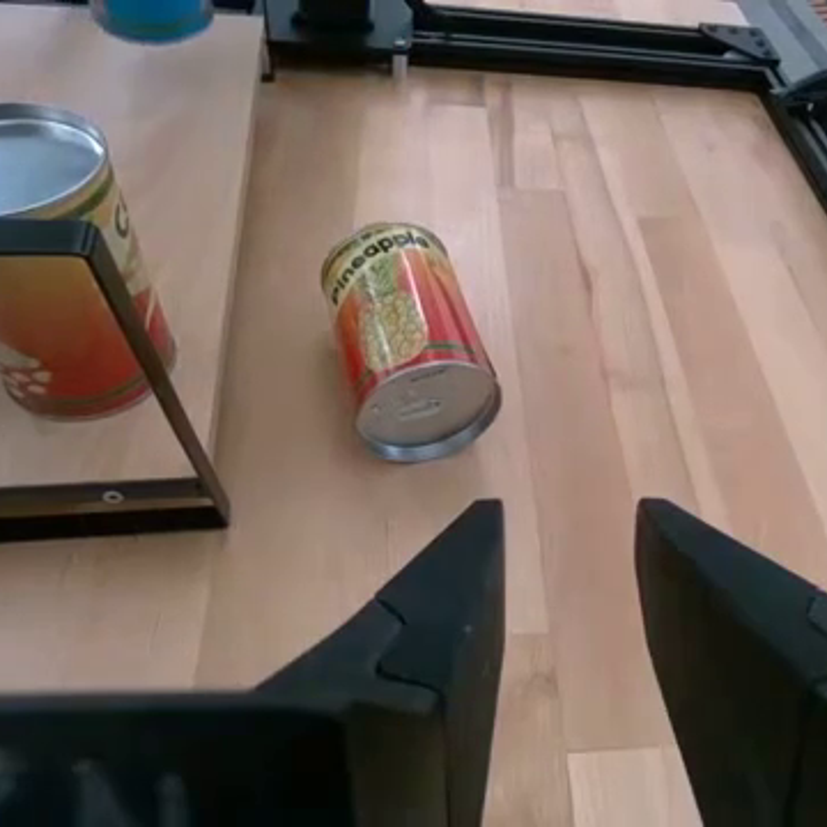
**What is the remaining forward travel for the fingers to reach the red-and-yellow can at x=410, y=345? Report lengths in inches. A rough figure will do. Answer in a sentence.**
The along-axis distance from the fingertips to the red-and-yellow can at x=410, y=345 works out to 8 inches.

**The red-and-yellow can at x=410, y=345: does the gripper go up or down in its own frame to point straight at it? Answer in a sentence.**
For pointing at the red-and-yellow can at x=410, y=345, the required vertical shift in the end effector's frame is down.

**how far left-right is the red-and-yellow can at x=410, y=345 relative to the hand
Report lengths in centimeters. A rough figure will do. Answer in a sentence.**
Measured sideways from the fingers, the position of the red-and-yellow can at x=410, y=345 is 6 centimeters to the left.

